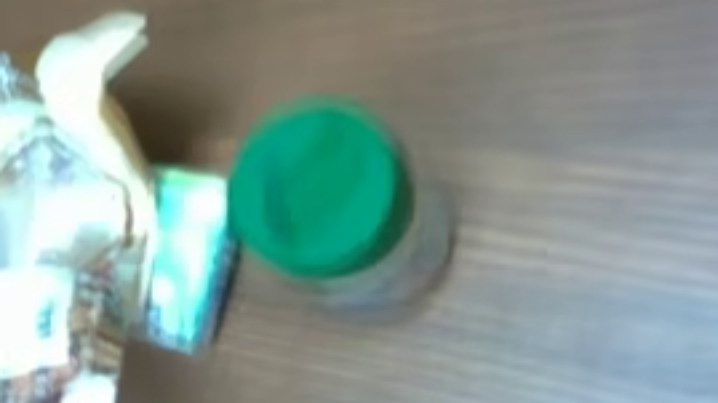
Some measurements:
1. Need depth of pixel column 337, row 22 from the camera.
I'd estimate 436 mm.
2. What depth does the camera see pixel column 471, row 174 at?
Somewhere near 390 mm.
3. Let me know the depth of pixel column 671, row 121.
About 370 mm from the camera.
